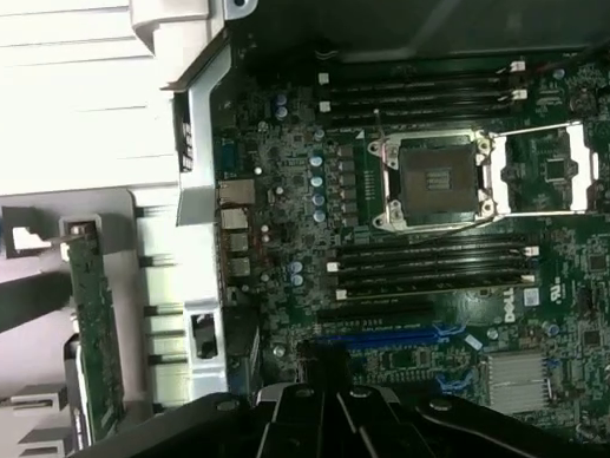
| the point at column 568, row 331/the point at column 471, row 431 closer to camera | the point at column 471, row 431 |
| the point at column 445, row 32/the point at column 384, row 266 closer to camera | the point at column 445, row 32 |
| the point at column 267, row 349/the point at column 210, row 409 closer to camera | the point at column 210, row 409 |
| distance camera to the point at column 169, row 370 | 0.371 metres |
